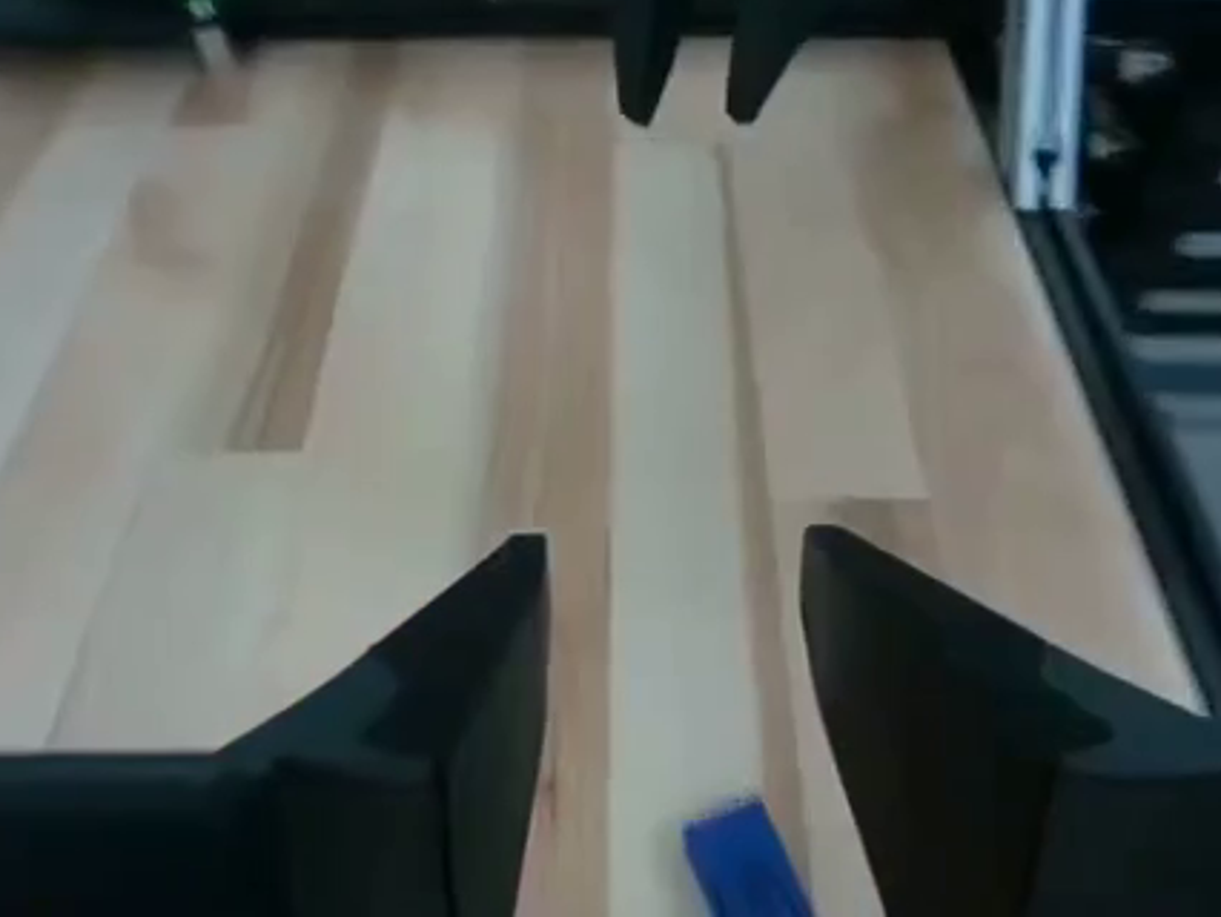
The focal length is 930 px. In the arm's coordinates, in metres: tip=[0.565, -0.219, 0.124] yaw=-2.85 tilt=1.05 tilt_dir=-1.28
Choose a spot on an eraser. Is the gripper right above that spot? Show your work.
Eraser: at (738, 863)
Where the gripper would land: (634, 857)
Offset right in the image ≈ 0.022 m
Offset up in the image ≈ -0.003 m
Image right, in the arm's axes = (cos(yaw), sin(yaw)) = (cos(-2.85), sin(-2.85)) = (-0.958, -0.287)
Image up, in the arm's axes = (-sin(yaw), cos(yaw)) = (0.287, -0.958)
Move = offset right * image right + offset up * image up = 0.022 * (-0.958, -0.287) + (-0.003) * (0.287, -0.958) = (-0.022, -0.003) m
Goal = tip + move = (0.565, -0.219) + (-0.022, -0.003) = (0.543, -0.222) m
Length of the move = sqrt((-0.022)^2 + (-0.003)^2) = 0.022 m
Lined up (within 0.02 m)? 0.022 >= 0.02, so no
